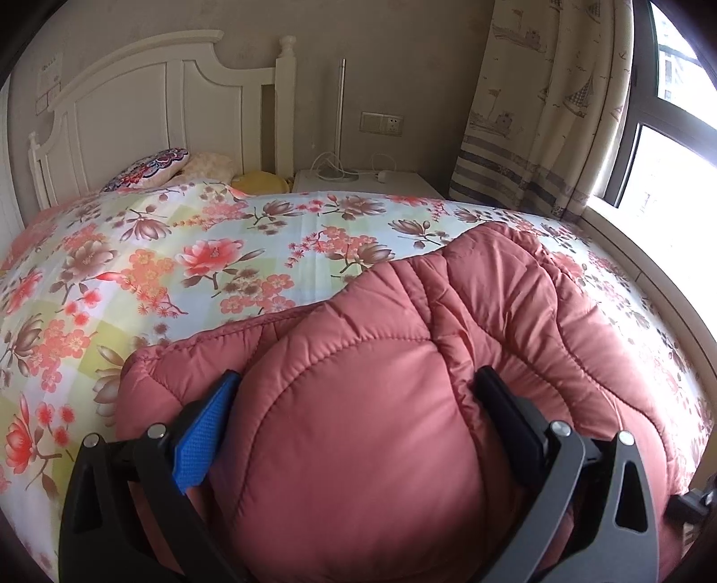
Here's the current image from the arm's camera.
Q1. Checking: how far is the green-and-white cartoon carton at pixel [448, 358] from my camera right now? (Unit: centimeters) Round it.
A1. not in the image

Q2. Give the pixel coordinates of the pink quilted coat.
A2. [448, 359]

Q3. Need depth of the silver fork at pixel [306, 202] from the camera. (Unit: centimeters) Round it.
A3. not in view

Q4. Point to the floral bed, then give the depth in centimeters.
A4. [179, 269], 26 centimeters

